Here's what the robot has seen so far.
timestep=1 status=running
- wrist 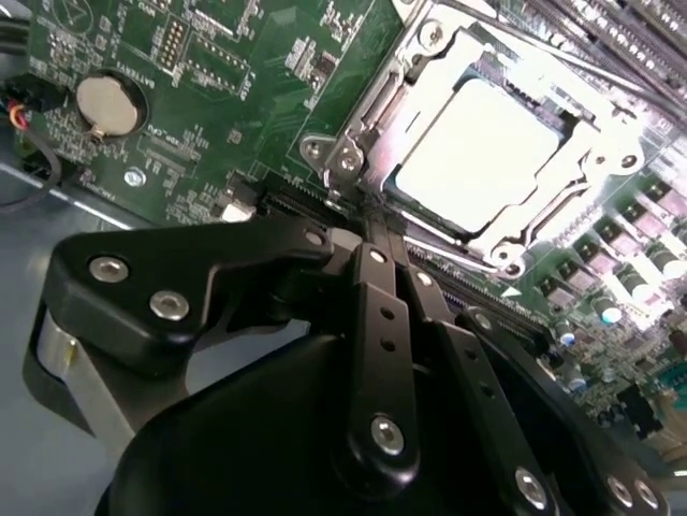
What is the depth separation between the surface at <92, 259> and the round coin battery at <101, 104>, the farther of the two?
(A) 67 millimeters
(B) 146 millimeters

A

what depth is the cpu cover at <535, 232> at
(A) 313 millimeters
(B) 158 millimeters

B

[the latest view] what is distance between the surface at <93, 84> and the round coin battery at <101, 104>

6 millimeters

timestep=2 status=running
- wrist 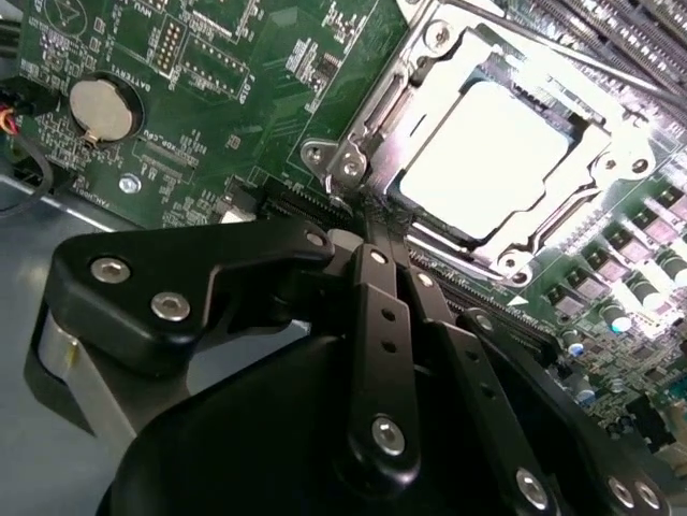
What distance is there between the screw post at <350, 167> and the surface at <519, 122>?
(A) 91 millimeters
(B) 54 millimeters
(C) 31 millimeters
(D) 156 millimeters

B

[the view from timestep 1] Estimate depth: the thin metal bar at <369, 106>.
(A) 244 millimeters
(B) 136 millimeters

B

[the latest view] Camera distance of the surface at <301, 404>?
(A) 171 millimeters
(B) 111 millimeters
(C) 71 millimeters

C

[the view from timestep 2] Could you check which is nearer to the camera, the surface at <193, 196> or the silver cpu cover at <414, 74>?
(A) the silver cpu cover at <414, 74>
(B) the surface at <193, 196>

A

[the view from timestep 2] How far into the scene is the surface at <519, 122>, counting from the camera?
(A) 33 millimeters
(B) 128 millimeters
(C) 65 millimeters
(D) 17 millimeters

B

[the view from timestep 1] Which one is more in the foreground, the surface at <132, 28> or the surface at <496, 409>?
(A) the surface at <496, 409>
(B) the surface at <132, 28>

A

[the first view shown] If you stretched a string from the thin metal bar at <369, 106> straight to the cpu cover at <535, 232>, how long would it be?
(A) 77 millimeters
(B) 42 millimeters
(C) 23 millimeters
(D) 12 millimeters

A

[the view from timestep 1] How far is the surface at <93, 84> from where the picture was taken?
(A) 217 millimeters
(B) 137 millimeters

B

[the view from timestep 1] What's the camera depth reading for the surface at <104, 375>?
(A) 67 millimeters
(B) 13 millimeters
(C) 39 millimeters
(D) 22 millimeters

A

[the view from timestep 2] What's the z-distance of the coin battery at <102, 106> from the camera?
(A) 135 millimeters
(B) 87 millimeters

A

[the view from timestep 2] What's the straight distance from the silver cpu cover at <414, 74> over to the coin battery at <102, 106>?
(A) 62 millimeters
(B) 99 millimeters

B

